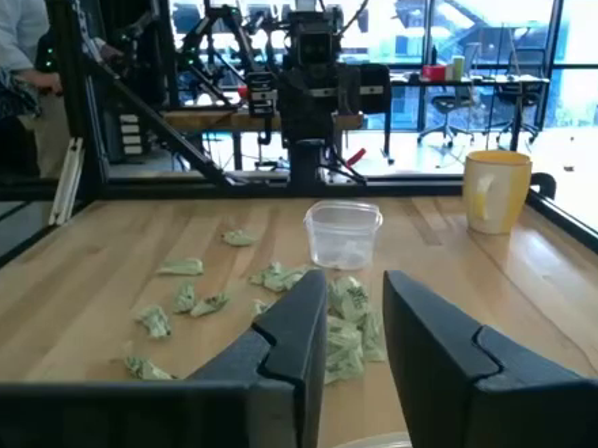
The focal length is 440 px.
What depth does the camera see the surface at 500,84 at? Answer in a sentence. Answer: The z-distance from the camera to the surface at 500,84 is 3.8 meters.
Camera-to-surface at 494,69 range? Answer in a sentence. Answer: The surface at 494,69 lies at roughly 4.1 meters from the camera.
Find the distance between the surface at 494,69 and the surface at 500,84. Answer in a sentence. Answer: As the crow flies, the surface at 494,69 to the surface at 500,84 is 0.4 meters.
